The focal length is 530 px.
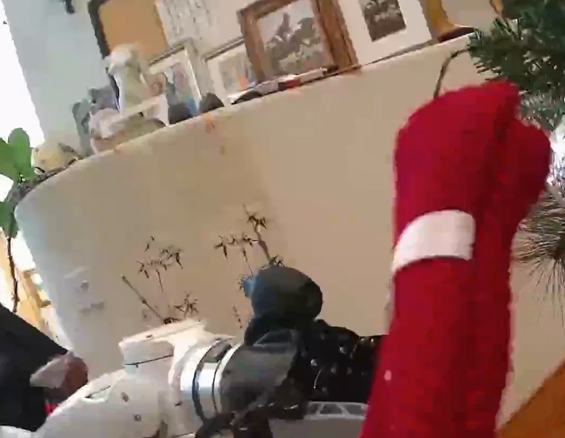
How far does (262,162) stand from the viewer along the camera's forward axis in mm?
1574

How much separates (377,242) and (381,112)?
0.38 meters

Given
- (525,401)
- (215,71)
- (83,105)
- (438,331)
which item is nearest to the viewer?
(438,331)

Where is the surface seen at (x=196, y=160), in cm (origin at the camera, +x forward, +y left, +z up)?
(157.6, 24.2, 16.4)

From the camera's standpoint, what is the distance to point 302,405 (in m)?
0.25

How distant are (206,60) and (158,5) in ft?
1.01

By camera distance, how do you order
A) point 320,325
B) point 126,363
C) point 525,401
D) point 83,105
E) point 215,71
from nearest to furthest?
point 320,325 < point 126,363 < point 525,401 < point 215,71 < point 83,105

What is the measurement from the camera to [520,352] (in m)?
1.53

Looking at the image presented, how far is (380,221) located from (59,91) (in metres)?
1.52

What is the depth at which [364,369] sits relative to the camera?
0.32 metres

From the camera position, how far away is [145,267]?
5.241 feet

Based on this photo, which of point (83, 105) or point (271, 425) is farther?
point (83, 105)

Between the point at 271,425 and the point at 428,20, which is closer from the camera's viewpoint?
the point at 271,425

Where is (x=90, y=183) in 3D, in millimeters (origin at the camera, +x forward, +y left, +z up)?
(1600, 540, 102)

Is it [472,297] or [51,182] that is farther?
[51,182]

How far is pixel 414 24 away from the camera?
5.434ft

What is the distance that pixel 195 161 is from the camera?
157.5cm

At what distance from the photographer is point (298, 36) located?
5.952ft

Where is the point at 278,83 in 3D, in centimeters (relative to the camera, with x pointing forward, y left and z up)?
(159.9, 1.8, 39.1)

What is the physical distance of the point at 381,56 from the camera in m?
1.69

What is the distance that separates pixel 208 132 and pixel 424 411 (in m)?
1.53

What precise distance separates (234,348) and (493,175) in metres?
0.29

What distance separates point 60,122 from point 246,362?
2254mm
